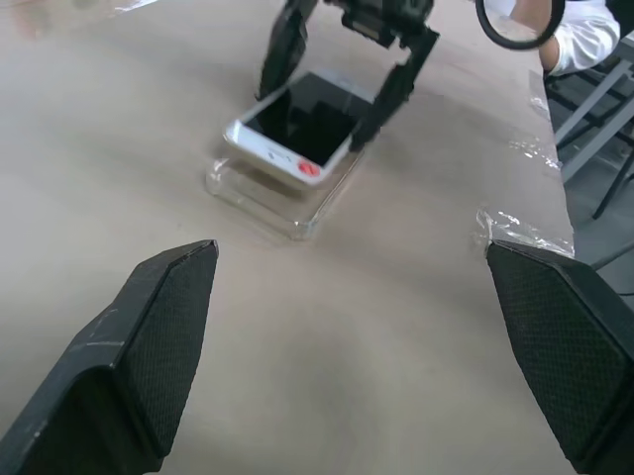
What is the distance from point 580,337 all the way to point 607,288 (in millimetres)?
11

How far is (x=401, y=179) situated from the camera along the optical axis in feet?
0.758

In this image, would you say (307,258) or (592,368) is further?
(307,258)

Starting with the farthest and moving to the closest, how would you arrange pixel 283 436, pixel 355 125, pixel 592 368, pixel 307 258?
pixel 355 125
pixel 307 258
pixel 283 436
pixel 592 368

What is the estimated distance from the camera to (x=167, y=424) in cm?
7.0

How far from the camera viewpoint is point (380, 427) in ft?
0.418

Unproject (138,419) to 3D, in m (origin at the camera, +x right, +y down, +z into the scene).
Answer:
(-0.028, 0.029, 0.061)

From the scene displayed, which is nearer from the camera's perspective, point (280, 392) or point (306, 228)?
point (280, 392)

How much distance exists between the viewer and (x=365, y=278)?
171mm

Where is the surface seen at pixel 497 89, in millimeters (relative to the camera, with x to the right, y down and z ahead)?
(179, -149, 385)

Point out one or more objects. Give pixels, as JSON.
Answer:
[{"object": "clear plastic phone case", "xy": [259, 195]}]

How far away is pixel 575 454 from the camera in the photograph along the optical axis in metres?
0.066

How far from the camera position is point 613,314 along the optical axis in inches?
2.51

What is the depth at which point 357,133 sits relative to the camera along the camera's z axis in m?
0.221

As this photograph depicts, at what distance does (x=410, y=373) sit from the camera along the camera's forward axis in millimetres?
143

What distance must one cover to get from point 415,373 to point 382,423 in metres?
0.024

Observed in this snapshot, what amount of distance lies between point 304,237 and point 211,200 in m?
0.045

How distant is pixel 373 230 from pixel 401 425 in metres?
0.093
